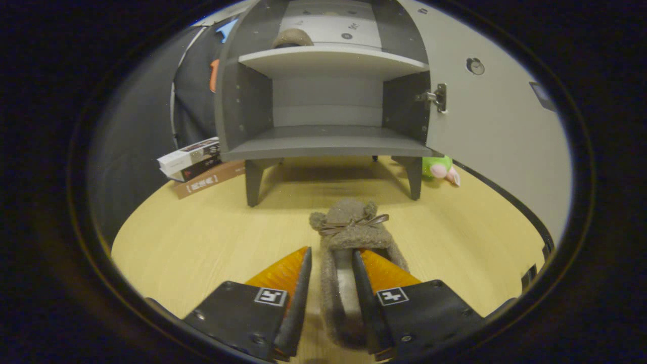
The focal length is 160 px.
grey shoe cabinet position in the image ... (328, 100)
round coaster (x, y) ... Round coaster not visible.
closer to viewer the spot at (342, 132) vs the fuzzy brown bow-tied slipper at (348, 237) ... The fuzzy brown bow-tied slipper at (348, 237).
